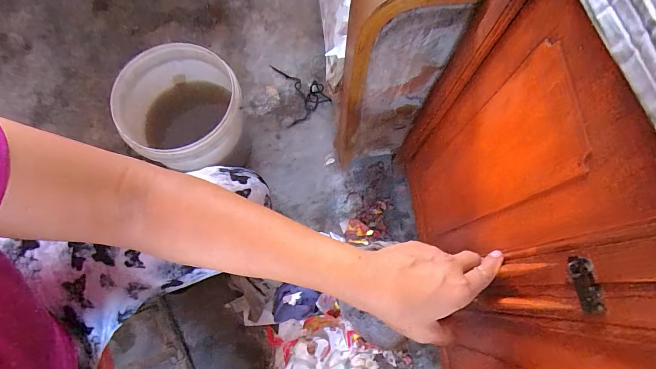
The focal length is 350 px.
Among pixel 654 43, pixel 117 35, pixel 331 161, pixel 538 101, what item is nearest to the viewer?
pixel 654 43

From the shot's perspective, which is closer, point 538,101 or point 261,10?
point 538,101

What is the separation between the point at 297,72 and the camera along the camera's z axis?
1.017 meters

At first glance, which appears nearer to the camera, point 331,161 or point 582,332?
point 582,332

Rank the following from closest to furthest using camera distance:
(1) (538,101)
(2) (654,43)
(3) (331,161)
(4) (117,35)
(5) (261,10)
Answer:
(2) (654,43) → (1) (538,101) → (3) (331,161) → (4) (117,35) → (5) (261,10)

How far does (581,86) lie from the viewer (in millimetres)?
266

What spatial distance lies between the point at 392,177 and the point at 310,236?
23.38 inches

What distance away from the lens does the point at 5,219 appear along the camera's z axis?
0.248 m

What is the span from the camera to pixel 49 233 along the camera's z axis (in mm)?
276

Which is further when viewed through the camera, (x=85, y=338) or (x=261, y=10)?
(x=261, y=10)

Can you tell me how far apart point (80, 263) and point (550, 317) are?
18.80 inches

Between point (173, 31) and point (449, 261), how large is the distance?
3.848 ft

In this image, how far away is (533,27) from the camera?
1.048ft

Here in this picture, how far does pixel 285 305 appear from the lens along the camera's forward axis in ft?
2.525

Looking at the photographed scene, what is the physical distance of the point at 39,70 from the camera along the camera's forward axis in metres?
0.978

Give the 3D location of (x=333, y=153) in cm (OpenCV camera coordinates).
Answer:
(1.3, -8.1, 92.6)

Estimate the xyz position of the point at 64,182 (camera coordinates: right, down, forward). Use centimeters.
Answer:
(-20.7, -0.2, 27.1)

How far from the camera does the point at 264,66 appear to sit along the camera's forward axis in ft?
3.296

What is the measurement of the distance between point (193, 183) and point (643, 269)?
1.151 ft

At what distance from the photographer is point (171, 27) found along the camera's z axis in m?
1.148

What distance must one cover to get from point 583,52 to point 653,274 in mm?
159

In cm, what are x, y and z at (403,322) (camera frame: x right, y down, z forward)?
(6.7, 12.3, 31.1)

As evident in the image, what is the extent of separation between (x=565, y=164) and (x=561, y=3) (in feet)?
0.422
